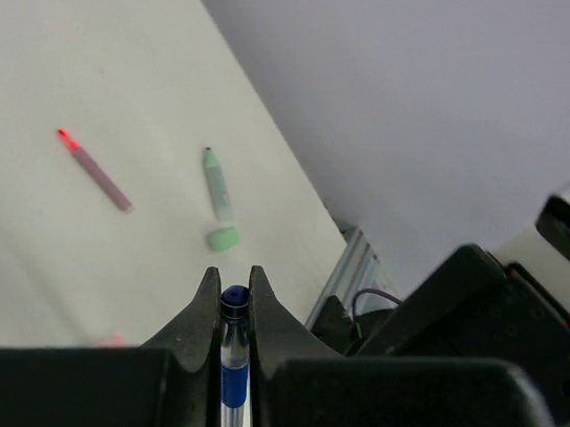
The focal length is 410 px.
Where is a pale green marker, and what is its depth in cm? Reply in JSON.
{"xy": [216, 185], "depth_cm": 53.9}
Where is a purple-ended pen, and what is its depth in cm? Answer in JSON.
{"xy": [79, 153], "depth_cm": 40.6}
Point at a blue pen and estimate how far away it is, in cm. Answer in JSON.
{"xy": [235, 298], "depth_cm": 12.0}
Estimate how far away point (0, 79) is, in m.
0.376
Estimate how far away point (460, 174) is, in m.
0.680
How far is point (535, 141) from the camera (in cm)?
60.8
